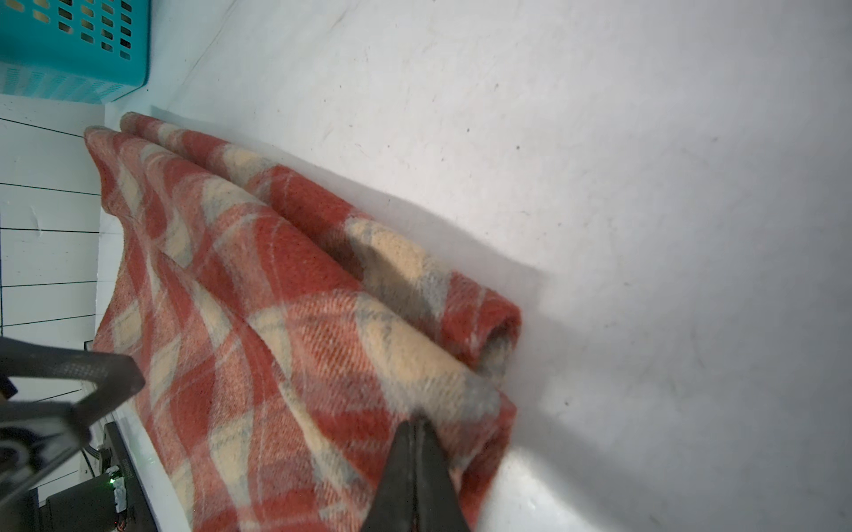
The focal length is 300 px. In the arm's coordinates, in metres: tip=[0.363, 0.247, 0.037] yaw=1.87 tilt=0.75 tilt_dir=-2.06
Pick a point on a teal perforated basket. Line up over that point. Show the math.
Teal perforated basket: pixel (69, 46)
Where the gripper would land: (448, 410)
Gap right in the image ≈ -0.353 m
Gap up in the image ≈ 0.240 m
Image right, in the arm's axes = (cos(yaw), sin(yaw)) = (cos(1.87), sin(1.87)) = (-0.295, 0.956)
Image up, in the arm's axes = (-sin(yaw), cos(yaw)) = (-0.956, -0.295)
Move = gap right * image right + gap up * image up = -0.353 * (-0.295, 0.956) + 0.240 * (-0.956, -0.295) = (-0.125, -0.408) m
Goal = tip + move = (0.363, 0.247) + (-0.125, -0.408) = (0.238, -0.161) m
Distance to move = sqrt((-0.125)^2 + (-0.408)^2) = 0.427 m
Already lined up (within 0.02 m)? 0.427 >= 0.02, so no
